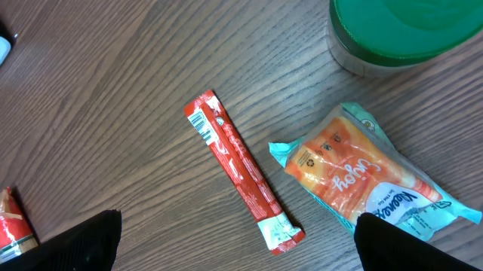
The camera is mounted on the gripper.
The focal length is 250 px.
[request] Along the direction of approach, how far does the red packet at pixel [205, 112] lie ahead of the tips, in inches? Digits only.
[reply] 5.4
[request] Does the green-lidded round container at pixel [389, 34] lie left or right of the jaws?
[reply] right
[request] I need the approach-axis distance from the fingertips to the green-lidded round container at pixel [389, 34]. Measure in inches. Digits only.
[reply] 1.7
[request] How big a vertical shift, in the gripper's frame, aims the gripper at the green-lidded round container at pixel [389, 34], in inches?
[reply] up: 2.6
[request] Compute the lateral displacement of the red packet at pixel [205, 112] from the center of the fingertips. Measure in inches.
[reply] left: 1.2
